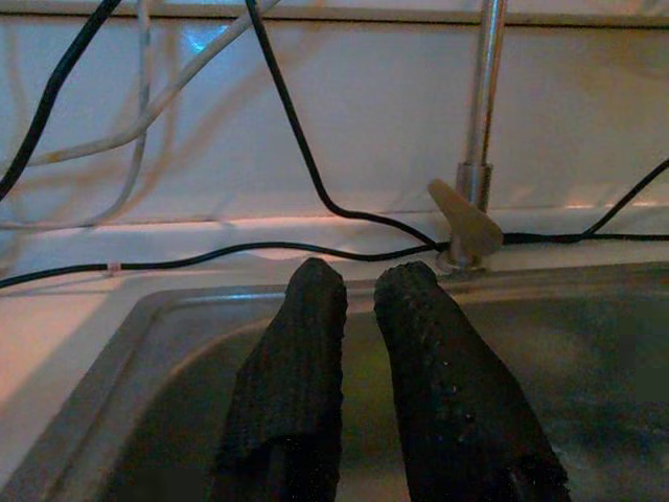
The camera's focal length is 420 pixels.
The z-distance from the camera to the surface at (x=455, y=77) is 13.5 in.
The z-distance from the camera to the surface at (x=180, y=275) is 13.5 in.
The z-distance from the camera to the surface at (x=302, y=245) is 14.5 in.
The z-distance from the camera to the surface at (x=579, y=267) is 14.1 in.
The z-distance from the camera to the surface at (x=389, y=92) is 13.4 in.
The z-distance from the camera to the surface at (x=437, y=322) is 2.9 in.
